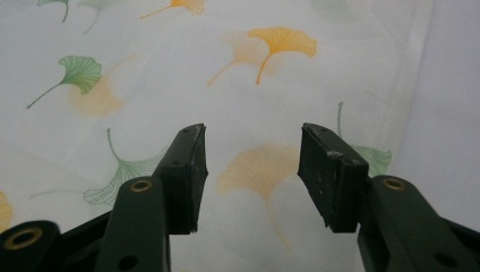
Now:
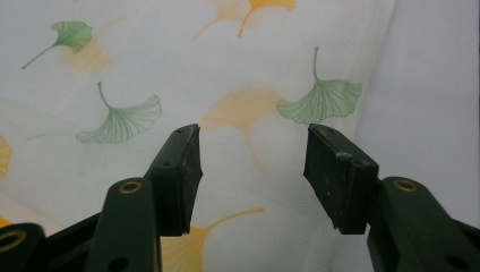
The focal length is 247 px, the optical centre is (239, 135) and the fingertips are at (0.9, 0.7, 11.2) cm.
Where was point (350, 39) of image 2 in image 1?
[376, 93]
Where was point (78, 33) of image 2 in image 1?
[87, 70]
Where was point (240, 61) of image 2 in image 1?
[258, 112]
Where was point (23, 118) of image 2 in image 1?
[25, 168]
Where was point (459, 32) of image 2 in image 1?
out of view
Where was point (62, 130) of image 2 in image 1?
[68, 187]
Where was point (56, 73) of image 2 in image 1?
[62, 115]
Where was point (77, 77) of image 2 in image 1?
[85, 122]
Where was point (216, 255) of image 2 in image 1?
out of view
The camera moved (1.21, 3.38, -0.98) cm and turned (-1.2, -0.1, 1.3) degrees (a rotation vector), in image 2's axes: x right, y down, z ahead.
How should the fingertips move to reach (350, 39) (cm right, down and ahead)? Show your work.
Same point in image 1: (376, 93)
Lens distortion: small
Without the rotation = (376, 93) rotated by (1.2, 0.1, -1.3) degrees = (376, 84)
Parallax in y = 84 - 39 = 45 px
Pixels from centre = 84 - 135 = -51 px
Depth = (focal length * move down - pixels from centre * move ahead) / parallax = (247 * 3.38 - (-51) * (-0.98)) / 45 = (834.86 - 49.98) / 45 = 784.88 / 45 = 17.4 cm
Right of the camera ~ 7.9 cm
Down from the camera ~ -6.9 cm
From the fingertips = (right, down, depth) - fingertips = (7.9, -6.9, 17.4) - (0.9, 0.7, 11.2) = (7.0, -7.6, 6.2) cm
If I closed now, would that point be between the fingertips? no
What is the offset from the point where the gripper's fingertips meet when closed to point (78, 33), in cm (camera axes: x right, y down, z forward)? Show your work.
Same point in image 1: (87, 70)
Lens distortion: small
Without the rotation = (87, 70) rotated by (1.2, 0.1, -1.3) degrees = (85, 68)
Parallax in y = 68 - 33 = 35 px
Pixels from centre = 68 - 135 = -67 px
Depth = (focal length * move down - pixels from centre * move ahead) / parallax = (247 * 3.38 - (-67) * (-0.98)) / 35 = (834.86 - 65.66) / 35 = 769.2 / 35 = 22.0 cm
Right of the camera ~ -14.5 cm
Down from the camera ~ -9.2 cm
From the fingertips = (right, down, depth) - fingertips = (-14.5, -9.2, 22.0) - (0.9, 0.7, 11.2) = (-15.4, -9.9, 10.8) cm
If I closed now, would that point be between the fingertips? no
